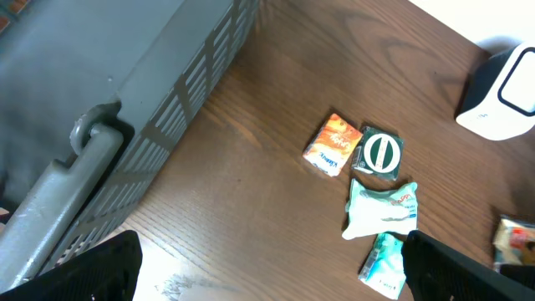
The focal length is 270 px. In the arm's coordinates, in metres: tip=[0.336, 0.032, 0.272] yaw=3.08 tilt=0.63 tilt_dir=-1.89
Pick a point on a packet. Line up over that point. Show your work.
Packet: at (381, 211)
Where the gripper would land: (229, 206)
Error right in the image ≈ 0.202 m
Error up in the image ≈ -0.006 m
Image right, in the arm's axes = (cos(yaw), sin(yaw)) = (cos(3.08), sin(3.08)) = (-0.998, 0.062)
Image up, in the arm's axes = (-sin(yaw), cos(yaw)) = (-0.062, -0.998)
Move = error right * image right + error up * image up = 0.202 * (-0.998, 0.062) + (-0.006) * (-0.062, -0.998) = (-0.201, 0.019) m
Target = tip + move = (0.336, 0.032) + (-0.201, 0.019) = (0.135, 0.051) m
Length of the move = sqrt((-0.201)^2 + 0.019^2) = 0.202 m
Lined up before the move (within 0.02 m)? 0.202 >= 0.02, so no
